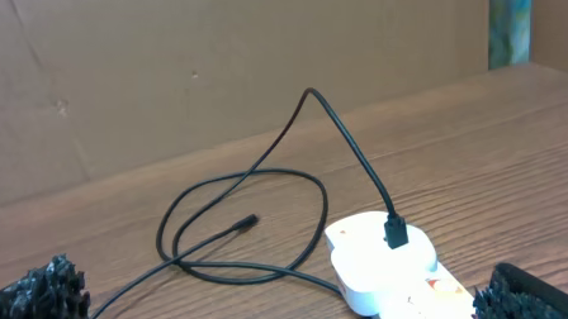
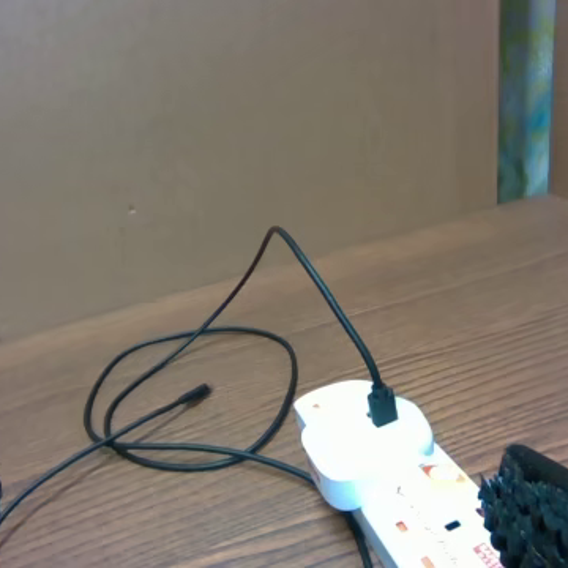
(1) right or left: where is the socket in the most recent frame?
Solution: right
